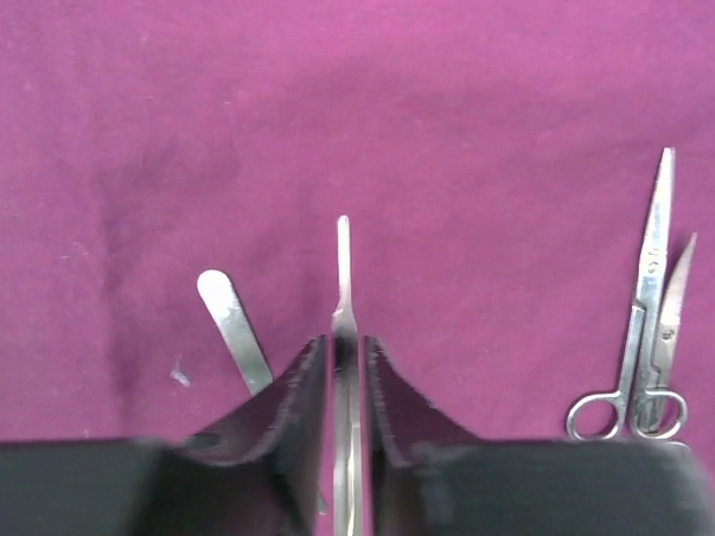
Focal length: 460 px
**Which of the spot at pixel x=214, y=145 or the spot at pixel x=412, y=293 is the shorter distance from the camera? Use a full sentence.**
For the spot at pixel x=214, y=145 versus the spot at pixel x=412, y=293, closer to the camera is the spot at pixel x=214, y=145.

**i need the depth for the spot at pixel x=684, y=340
Use cm. Use a full sentence.**
The camera is separated from the spot at pixel x=684, y=340 by 20.4 cm.

**The spot at pixel x=144, y=120 nearer to the lens than the spot at pixel x=658, y=174? Answer yes or no.**
yes

